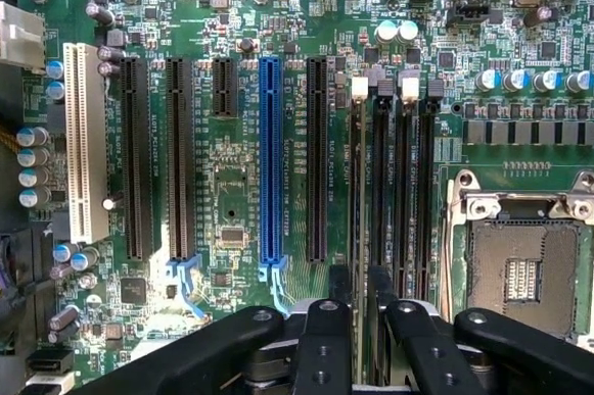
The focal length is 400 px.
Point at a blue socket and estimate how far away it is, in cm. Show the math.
Position in the image: (270, 160)
Edge pixels: (270, 56), (270, 265)
Size in the image = 265 - 56 = 209 px
Real size: about 9.0 cm
Depth = focal length * real size / size in the image = 400 * 9.0 / 209 = 17.2 cm
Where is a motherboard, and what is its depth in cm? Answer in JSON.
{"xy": [234, 179], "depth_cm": 18.3}
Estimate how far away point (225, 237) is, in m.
0.185
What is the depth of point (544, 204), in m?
0.183
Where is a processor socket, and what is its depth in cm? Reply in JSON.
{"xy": [521, 260], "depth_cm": 18.4}
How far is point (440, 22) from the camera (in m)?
0.178
